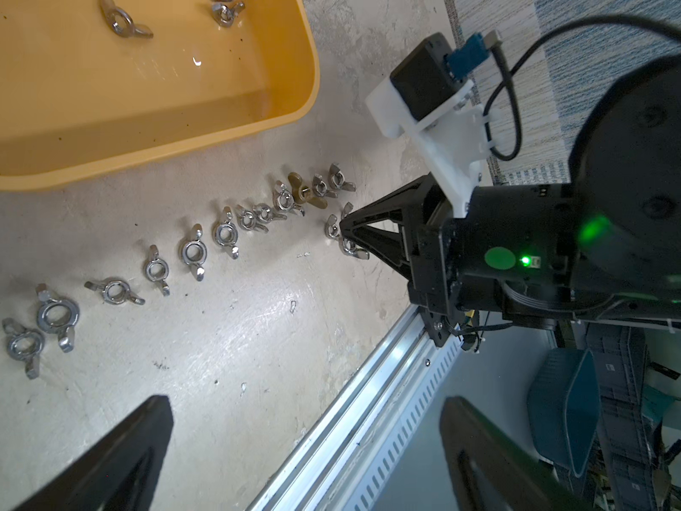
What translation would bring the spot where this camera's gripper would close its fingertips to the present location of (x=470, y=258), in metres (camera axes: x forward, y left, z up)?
(0.105, -0.096, 0.047)

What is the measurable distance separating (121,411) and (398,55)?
1.617ft

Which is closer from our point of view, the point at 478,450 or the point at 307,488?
the point at 478,450

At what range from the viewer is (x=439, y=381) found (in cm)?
43.4

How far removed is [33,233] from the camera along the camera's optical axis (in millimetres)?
155

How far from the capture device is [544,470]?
7.3cm

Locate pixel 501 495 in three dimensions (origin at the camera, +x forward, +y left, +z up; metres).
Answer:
(0.082, -0.042, -0.059)

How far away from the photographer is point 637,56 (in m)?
0.47

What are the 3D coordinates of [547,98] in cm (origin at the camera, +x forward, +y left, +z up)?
(54.7, -36.6, 26.3)

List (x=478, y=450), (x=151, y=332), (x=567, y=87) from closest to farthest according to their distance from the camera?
(x=478, y=450)
(x=151, y=332)
(x=567, y=87)

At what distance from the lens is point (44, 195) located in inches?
6.23

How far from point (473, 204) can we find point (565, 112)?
0.51 meters

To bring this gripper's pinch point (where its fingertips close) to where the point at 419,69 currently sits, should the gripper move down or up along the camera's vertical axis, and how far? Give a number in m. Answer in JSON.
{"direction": "up", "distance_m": 0.141}

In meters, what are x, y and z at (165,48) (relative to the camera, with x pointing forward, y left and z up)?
(0.204, 0.135, 0.150)

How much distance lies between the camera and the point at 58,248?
0.16m

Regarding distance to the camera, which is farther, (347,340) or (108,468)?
(347,340)

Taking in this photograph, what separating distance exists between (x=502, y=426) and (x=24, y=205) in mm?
695

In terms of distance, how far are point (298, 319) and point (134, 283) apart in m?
0.14

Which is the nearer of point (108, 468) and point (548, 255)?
point (108, 468)

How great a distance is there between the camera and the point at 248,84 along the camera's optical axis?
0.25m

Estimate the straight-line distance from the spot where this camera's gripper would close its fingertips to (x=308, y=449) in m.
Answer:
0.23

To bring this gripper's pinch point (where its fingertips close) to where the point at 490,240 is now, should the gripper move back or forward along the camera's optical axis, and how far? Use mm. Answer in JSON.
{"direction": "forward", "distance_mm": 96}

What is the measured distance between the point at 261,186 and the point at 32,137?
0.16m

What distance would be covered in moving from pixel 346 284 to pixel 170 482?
22.1cm

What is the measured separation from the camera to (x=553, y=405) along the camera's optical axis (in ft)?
1.90

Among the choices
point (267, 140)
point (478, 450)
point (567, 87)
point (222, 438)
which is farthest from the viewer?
point (567, 87)

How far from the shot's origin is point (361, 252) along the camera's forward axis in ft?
1.12
